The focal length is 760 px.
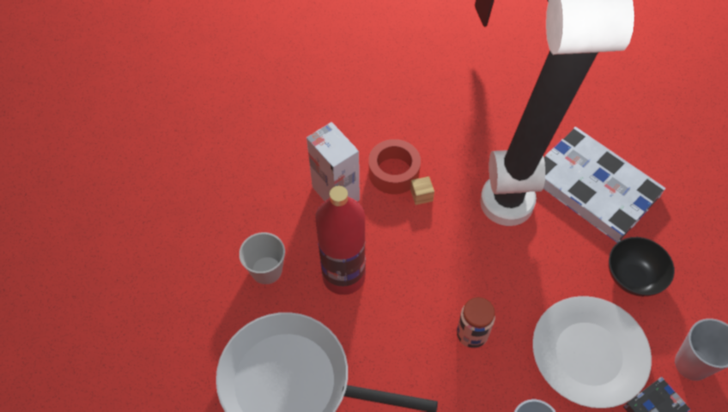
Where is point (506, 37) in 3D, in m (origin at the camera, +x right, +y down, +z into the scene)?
(0.352, -0.416, 1.872)

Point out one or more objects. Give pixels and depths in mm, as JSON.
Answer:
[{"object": "cup", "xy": [263, 257], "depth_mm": 1553}]

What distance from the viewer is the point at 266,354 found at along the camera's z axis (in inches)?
57.01

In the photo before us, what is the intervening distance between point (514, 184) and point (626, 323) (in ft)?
1.117

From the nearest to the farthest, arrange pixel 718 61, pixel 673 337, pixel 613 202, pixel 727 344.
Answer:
1. pixel 727 344
2. pixel 673 337
3. pixel 613 202
4. pixel 718 61

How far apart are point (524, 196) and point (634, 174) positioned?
0.257 metres

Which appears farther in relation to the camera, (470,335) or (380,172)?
(380,172)

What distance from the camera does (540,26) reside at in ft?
6.204

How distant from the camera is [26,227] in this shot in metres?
1.600

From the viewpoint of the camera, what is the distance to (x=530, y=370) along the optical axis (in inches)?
56.45

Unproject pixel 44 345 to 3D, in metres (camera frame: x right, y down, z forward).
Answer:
(-0.616, 0.269, 1.464)

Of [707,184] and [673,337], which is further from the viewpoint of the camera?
[707,184]

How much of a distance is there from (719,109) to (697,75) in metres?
0.107

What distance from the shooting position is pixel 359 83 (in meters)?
1.798

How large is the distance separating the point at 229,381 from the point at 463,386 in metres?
0.434

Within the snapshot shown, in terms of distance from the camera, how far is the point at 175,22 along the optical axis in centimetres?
190.3

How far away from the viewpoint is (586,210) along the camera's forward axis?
62.30 inches

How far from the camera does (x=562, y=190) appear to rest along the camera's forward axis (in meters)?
1.601
